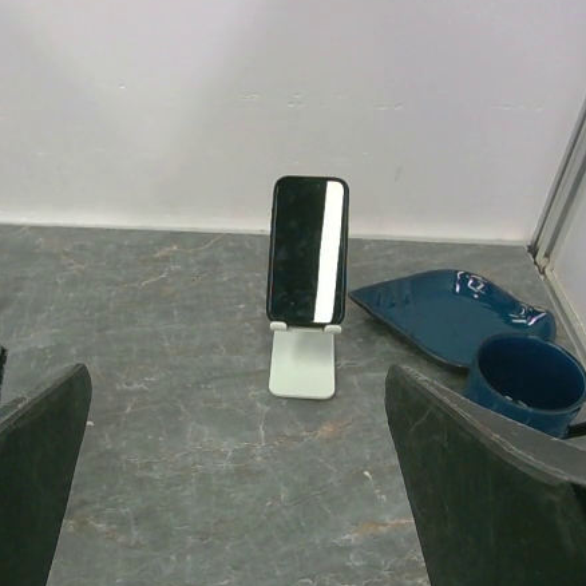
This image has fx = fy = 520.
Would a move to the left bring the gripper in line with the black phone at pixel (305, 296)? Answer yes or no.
no
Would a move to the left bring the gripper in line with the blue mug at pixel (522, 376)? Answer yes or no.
no
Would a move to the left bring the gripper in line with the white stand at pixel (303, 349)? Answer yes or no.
no
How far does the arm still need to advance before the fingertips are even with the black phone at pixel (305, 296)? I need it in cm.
24.9 cm
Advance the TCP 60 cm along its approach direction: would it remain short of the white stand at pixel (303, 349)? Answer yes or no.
no
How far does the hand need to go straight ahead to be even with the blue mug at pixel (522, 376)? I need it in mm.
177 mm
